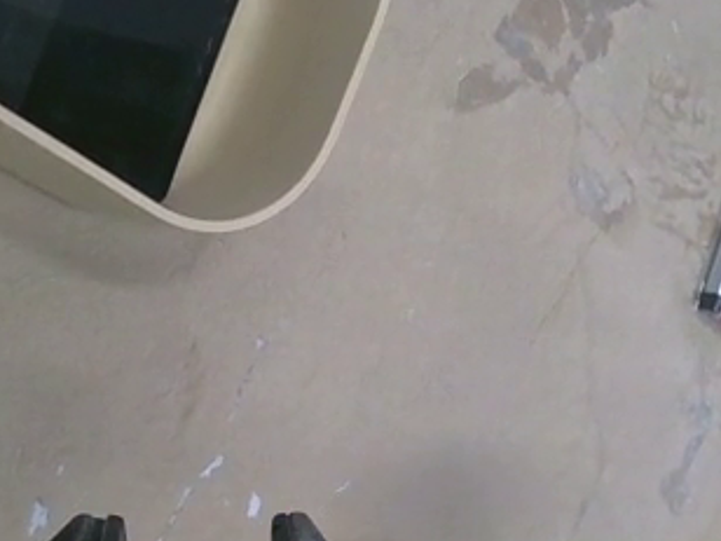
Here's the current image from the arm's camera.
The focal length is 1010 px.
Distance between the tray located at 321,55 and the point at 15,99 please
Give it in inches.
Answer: 3 in.
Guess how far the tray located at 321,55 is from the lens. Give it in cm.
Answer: 24 cm.
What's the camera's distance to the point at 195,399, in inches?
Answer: 10 in.
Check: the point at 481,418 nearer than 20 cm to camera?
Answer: No.
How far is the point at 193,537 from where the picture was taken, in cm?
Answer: 27 cm.
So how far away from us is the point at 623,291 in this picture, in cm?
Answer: 42 cm.
